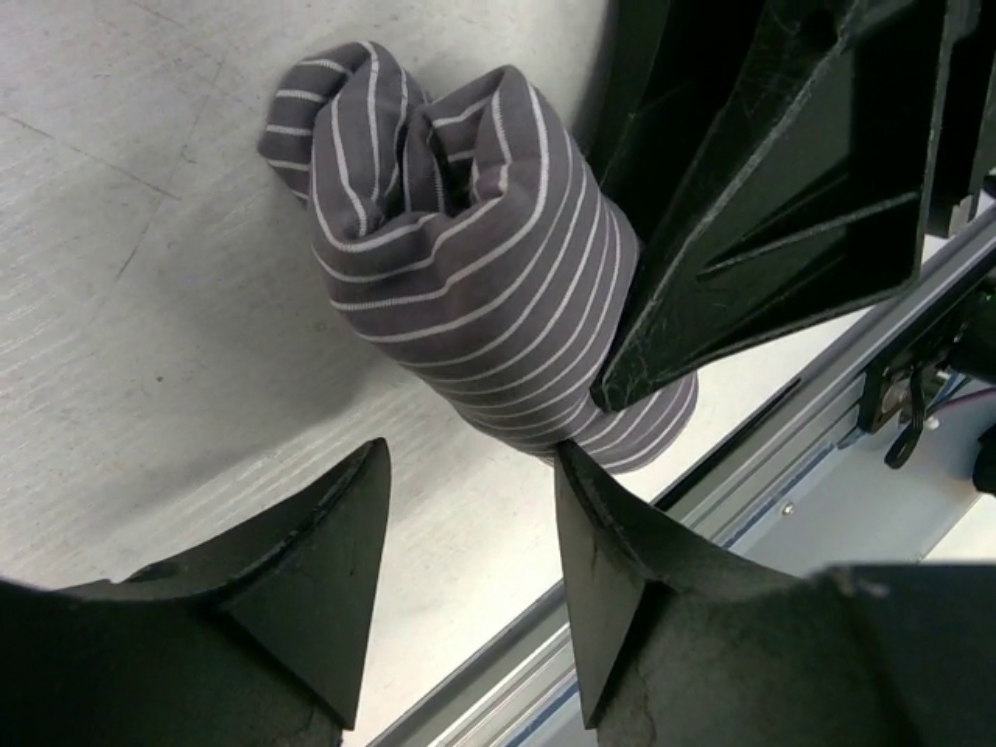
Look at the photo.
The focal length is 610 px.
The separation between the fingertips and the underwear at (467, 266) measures 5.5cm.
